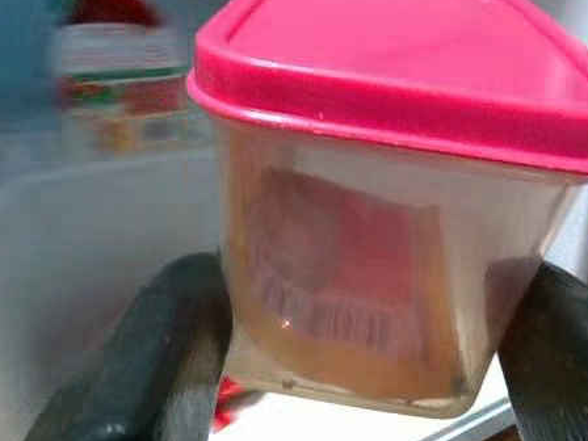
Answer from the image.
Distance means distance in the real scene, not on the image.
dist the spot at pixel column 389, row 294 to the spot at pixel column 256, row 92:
4 centimeters
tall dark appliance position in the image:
Not in the image
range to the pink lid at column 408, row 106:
6 centimeters
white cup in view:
No
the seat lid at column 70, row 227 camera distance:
Not in view
